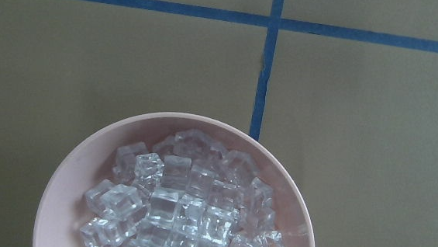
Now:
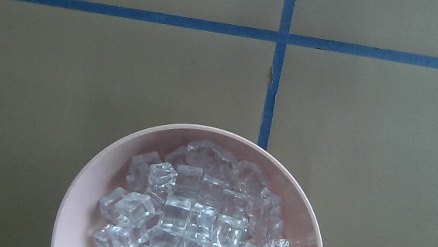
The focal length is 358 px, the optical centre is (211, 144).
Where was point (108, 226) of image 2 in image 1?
[95, 219]
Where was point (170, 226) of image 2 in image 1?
[158, 219]
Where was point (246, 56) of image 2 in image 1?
[236, 42]
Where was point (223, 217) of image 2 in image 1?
[212, 208]
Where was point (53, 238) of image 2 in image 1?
[35, 232]
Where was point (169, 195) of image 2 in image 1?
[156, 187]
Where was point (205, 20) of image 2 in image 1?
[193, 5]
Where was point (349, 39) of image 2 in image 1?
[343, 23]
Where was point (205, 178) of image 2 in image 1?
[193, 169]
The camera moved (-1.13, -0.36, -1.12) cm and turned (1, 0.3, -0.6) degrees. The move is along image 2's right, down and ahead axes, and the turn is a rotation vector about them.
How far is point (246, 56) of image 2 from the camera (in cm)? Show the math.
Same point in image 1: (236, 42)
Lens distortion: small
With the camera's turn undone = (236, 42) rotated by (-1, -0.3, 0.6) degrees = (235, 49)
Parallax in x = 235 - 246 = -11 px
Pixels from centre = 235 - 211 = 24 px
Depth = (focal length × move right - pixels from centre × move ahead) / parallax = (358 × (-1.13) - 24 × (-1.12)) / (-11) = (-404.54 - (-26.88)) / (-11) = -377.66 / (-11) = 34.3 cm
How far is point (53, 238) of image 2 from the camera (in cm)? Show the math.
Same point in image 1: (35, 232)
Lens distortion: small
With the camera's turn undone = (35, 232) rotated by (-1, -0.3, 0.6) degrees = (31, 237)
Parallax in x = 31 - 53 = -22 px
Pixels from centre = 31 - 211 = -180 px
Depth = (focal length × move right - pixels from centre × move ahead) / parallax = (358 × (-1.13) - (-180) × (-1.12)) / (-22) = (-404.54 - 201.6) / (-22) = -606.14 / (-22) = 27.6 cm
